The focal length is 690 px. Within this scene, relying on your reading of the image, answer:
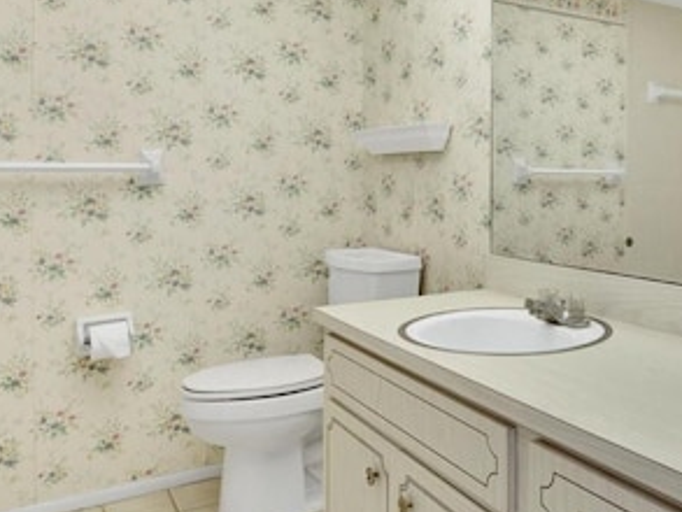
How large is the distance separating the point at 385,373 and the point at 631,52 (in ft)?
3.20

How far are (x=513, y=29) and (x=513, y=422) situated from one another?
4.27 ft

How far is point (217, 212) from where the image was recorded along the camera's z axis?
2.80m

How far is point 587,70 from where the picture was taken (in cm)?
175

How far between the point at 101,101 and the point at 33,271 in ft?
2.02

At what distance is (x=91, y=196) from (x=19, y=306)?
418mm

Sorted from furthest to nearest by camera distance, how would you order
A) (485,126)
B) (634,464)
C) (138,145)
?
(138,145)
(485,126)
(634,464)

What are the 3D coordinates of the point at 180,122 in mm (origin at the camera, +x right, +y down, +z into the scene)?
(-570, -508, 2719)

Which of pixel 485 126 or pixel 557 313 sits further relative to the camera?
pixel 485 126

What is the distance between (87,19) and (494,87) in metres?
1.46

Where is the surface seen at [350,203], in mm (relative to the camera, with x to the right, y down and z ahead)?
(55, -230, 2996)

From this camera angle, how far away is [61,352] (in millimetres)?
2682

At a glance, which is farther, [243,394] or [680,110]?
[243,394]

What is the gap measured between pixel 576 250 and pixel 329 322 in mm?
685

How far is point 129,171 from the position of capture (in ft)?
8.57

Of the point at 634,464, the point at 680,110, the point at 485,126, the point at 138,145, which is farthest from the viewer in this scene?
the point at 138,145

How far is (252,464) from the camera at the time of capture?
8.28 feet

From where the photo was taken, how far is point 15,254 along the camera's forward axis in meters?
2.60

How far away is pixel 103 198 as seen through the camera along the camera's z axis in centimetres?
267

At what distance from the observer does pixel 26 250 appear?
2.61 metres

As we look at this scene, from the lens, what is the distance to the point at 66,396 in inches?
107

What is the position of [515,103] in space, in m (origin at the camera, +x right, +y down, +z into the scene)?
(0.53, -0.46, 2.01)

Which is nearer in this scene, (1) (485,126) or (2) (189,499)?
(1) (485,126)
